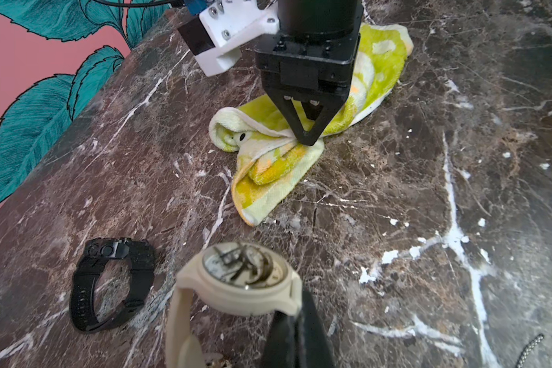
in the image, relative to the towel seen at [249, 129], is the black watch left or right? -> left
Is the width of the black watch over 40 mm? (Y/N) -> Y
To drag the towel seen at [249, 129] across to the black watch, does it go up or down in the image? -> down
